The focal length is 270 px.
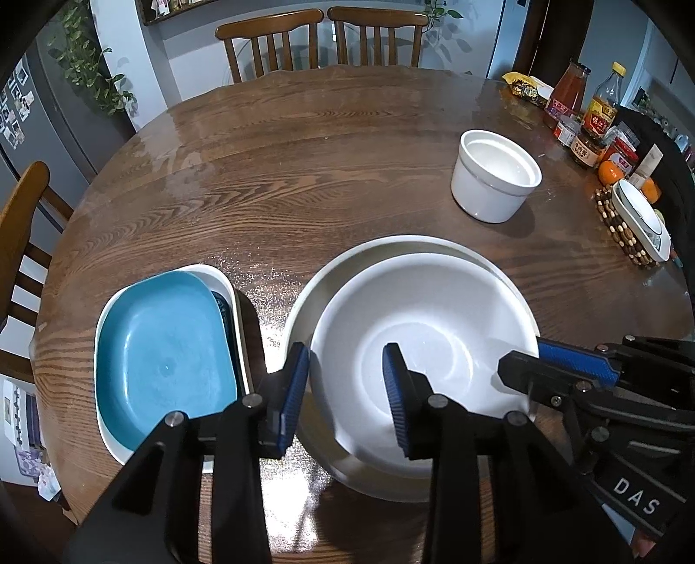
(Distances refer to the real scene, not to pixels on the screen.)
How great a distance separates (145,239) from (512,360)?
1.083 ft

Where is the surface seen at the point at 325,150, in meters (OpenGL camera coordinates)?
(-0.027, 0.154, -0.280)

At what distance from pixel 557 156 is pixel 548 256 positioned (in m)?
0.269

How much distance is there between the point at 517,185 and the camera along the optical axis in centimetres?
17.2

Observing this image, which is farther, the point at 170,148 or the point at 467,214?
the point at 170,148

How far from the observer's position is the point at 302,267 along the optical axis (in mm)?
206

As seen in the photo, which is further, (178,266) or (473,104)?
(473,104)

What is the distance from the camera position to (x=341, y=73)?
0.417 meters

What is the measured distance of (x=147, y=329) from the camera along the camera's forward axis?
164 millimetres

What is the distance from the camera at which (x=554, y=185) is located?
0.274 metres

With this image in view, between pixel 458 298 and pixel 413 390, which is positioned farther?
pixel 458 298

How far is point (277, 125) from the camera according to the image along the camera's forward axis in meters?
0.313

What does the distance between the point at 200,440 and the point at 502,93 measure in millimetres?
743

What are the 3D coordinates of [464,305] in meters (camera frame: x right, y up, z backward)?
(0.065, -0.012, -0.140)

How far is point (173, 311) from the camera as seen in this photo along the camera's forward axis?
0.551 feet

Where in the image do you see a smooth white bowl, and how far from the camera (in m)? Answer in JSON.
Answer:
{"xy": [426, 347], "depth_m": 0.146}

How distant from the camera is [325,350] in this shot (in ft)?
0.407

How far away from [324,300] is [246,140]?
283 mm
